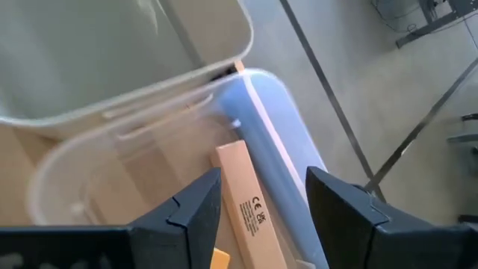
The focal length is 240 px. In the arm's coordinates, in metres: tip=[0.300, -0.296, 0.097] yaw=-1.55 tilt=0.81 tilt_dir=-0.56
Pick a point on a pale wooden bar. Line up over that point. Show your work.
Pale wooden bar: pixel (246, 202)
Where the gripper would land: (192, 190)
Offset right in the image: about 0.039 m
Offset up in the image: about -0.009 m
Image right, in the arm's axes = (cos(yaw), sin(yaw)) = (cos(-1.55), sin(-1.55)) = (0.021, -1.000)
Image up, in the arm's axes = (-sin(yaw), cos(yaw)) = (1.000, 0.021)
Move = offset right * image right + offset up * image up = 0.039 * (0.021, -1.000) + (-0.009) * (1.000, 0.021) = (-0.008, -0.039) m
New position = tip + move = (0.300, -0.296) + (-0.008, -0.039) = (0.292, -0.335) m
Length of the move = sqrt((-0.008)^2 + (-0.039)^2) = 0.040 m
Already lined up (within 0.02 m)? 0.040 >= 0.02, so no
